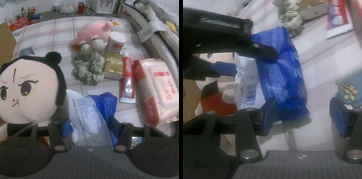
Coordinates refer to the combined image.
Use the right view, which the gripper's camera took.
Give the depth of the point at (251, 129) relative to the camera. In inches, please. 3.5 in
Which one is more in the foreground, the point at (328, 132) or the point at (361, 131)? the point at (361, 131)
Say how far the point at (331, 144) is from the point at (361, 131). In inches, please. 4.8 in
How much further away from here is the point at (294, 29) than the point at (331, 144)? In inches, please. 4.8 in
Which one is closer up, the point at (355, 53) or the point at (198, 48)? the point at (198, 48)
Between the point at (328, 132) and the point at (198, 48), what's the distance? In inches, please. 6.5 in
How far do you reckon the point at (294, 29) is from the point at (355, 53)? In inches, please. 5.6 in
